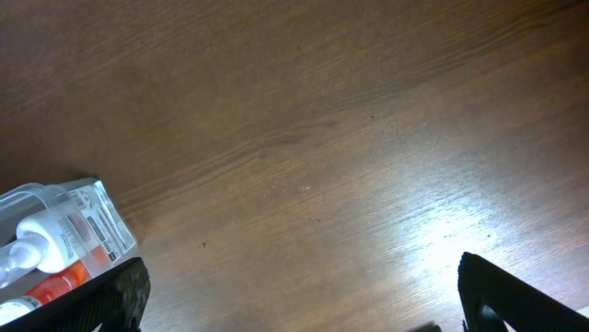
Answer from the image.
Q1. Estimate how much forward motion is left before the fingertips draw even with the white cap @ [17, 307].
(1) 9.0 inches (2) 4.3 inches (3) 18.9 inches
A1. 2

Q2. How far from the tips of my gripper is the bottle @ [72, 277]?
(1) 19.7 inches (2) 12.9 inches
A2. 2

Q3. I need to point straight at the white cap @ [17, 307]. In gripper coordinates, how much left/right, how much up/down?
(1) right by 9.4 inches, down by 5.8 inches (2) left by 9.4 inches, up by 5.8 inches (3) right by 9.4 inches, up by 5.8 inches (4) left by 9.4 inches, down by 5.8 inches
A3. 4

